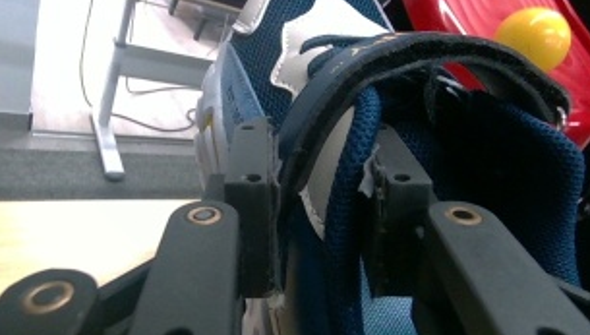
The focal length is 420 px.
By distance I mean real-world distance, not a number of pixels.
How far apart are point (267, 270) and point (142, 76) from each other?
183.7 cm

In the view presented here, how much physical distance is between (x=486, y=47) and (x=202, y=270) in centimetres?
8.0

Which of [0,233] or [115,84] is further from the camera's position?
[115,84]

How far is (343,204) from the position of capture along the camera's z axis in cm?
8.8

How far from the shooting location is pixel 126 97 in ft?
6.845

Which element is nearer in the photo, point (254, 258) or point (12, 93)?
point (254, 258)

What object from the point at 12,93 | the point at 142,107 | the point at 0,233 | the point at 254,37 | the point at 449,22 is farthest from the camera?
the point at 142,107

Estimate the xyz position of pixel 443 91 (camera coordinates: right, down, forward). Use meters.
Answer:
(0.041, -0.021, 0.116)

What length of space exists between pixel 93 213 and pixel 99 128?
1.402m

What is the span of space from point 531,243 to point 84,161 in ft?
5.517

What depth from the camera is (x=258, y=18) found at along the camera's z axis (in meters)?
0.154

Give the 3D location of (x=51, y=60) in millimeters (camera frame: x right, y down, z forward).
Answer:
(-1111, -485, 1860)

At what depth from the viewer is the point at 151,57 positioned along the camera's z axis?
5.637 ft

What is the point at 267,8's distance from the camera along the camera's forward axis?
0.517 feet

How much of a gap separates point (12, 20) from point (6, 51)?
111mm

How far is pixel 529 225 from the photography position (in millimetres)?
103

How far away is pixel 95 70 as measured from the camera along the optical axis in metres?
1.789

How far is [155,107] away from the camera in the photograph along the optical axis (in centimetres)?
212.6

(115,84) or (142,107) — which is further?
(142,107)

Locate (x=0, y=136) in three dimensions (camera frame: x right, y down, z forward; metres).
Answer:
(-1.069, -0.112, 1.483)

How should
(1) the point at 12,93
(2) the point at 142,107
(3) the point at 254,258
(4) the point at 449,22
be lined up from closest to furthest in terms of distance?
(3) the point at 254,258 → (4) the point at 449,22 → (1) the point at 12,93 → (2) the point at 142,107

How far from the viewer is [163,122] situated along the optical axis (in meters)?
2.042

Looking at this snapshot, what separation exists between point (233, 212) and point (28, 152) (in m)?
1.687
